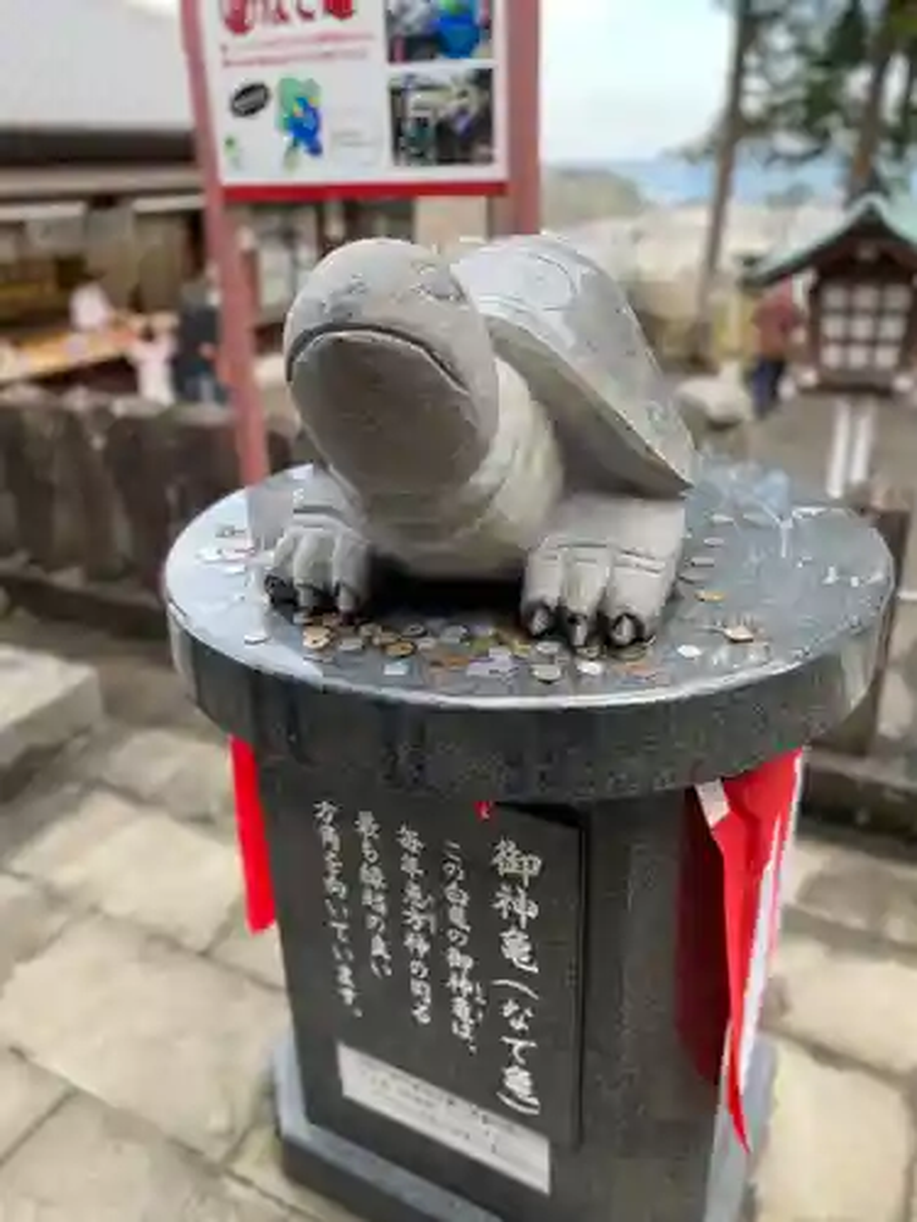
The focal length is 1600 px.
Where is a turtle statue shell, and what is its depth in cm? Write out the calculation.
Position in the image: (583, 355)
Edges: (495, 243), (685, 487)
Apparent size = √((685 − 495)² + (487 − 243)²) = 309 px
Real size ≈ 27.9 cm
Depth = focal length × real size ÷ apparent size = 1600 × 27.9 ÷ 309 = 144.5 cm
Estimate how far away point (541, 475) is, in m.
1.413
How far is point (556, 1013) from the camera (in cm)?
156.5
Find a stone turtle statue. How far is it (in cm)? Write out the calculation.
Position in the image: (485, 436)
Edges: (294, 304), (676, 563)
Apparent size = √((676 − 294)² + (563 − 304)²) = 462 px
Real size ≈ 39.9 cm
Depth = focal length × real size ÷ apparent size = 1600 × 39.9 ÷ 462 = 138.2 cm
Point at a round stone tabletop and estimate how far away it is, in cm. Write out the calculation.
Position in the image: (544, 695)
Edges: (187, 680), (876, 636)
Apparent size = √((876 − 187)² + (680 − 636)²) = 690 px
Real size ≈ 58.7 cm
Depth = focal length × real size ÷ apparent size = 1600 × 58.7 ÷ 690 = 136.1 cm
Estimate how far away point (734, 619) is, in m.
1.417
